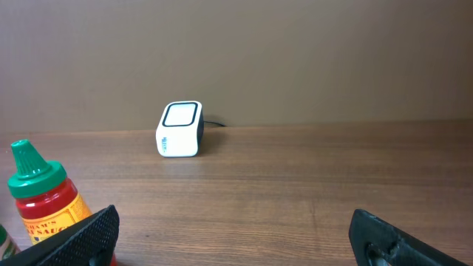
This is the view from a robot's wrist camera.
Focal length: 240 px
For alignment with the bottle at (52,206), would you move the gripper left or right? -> left
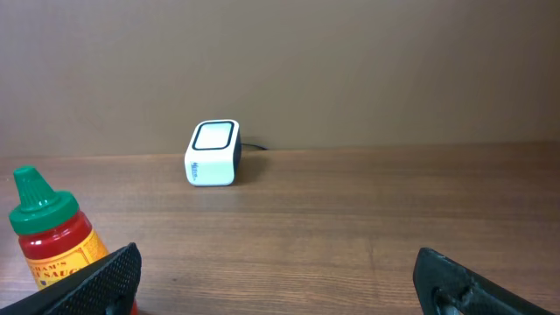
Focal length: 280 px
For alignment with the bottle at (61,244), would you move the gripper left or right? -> left
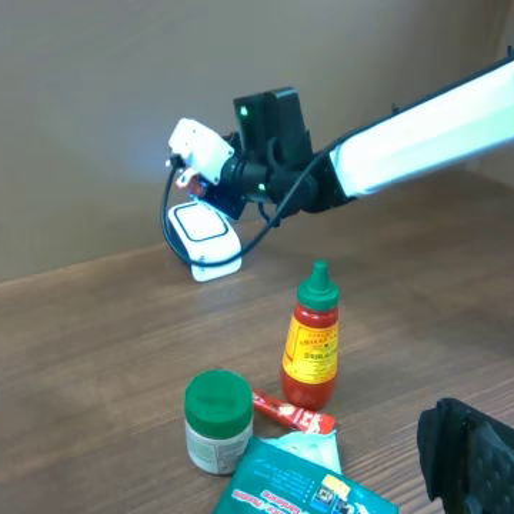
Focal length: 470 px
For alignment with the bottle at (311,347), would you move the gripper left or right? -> right
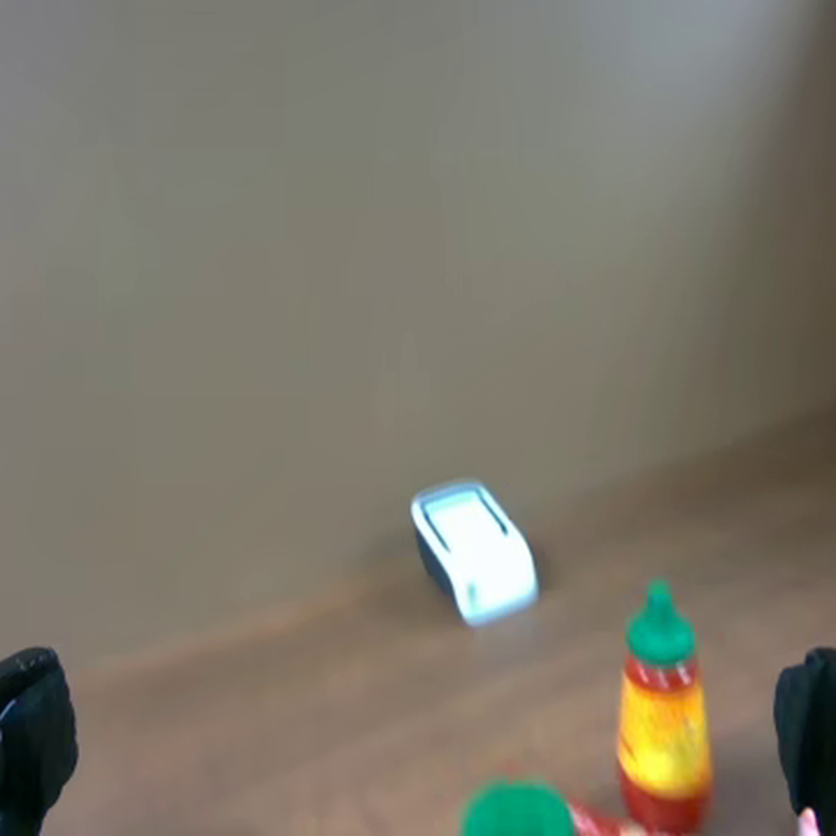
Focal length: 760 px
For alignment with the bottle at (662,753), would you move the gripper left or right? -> right
